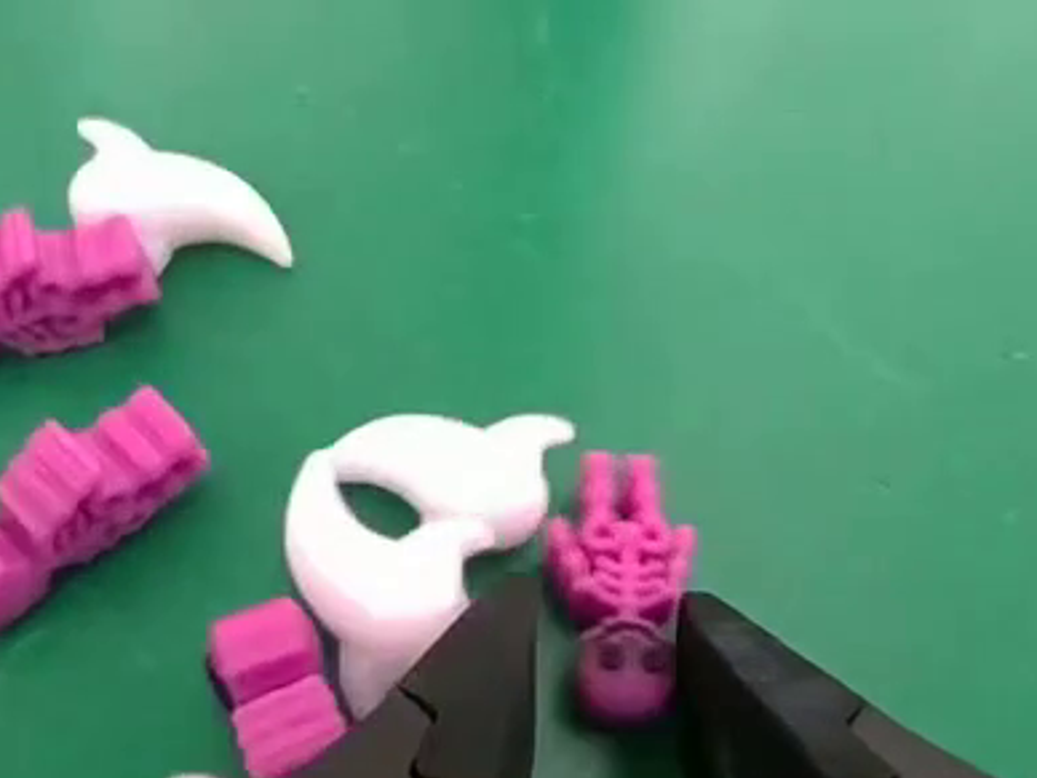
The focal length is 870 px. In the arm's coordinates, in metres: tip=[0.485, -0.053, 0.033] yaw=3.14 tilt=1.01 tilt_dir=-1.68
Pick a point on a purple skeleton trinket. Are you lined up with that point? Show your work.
Purple skeleton trinket: at (618, 613)
Going straight down, the gripper lands at: (598, 630)
Offset right in the image ≈ 0.000 m
Offset up in the image ≈ -0.001 m
Image right, in the arm's axes = (cos(yaw), sin(yaw)) = (cos(3.14), sin(3.14)) = (-1.000, 0.002)
Image up, in the arm's axes = (-sin(yaw), cos(yaw)) = (-0.002, -1.000)
Move = offset right · image right + offset up · image up = 0.000 · (-1.000, 0.002) + (-0.001) · (-0.002, -1.000) = (0.000, 0.001) m
Goal = tip + move = (0.485, -0.053) + (0.000, 0.001) = (0.485, -0.052) m
Length of the move = √(0.000² + 0.001²) = 0.001 m
Lined up (within 0.02 m)? 0.001 < 0.02, so yes
